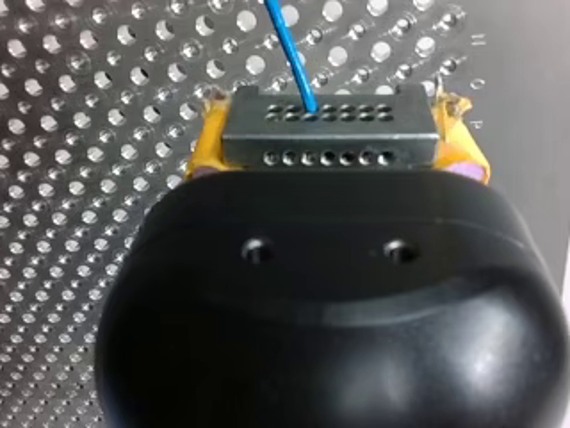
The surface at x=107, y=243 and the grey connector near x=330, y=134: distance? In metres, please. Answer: 0.24m
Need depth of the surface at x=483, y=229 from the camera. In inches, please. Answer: 4in
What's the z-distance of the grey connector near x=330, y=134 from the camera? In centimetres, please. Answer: 14cm
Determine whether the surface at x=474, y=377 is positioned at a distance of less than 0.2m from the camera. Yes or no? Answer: Yes
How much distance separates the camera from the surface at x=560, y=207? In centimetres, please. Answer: 27cm
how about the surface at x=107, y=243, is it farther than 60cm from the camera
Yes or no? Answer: No
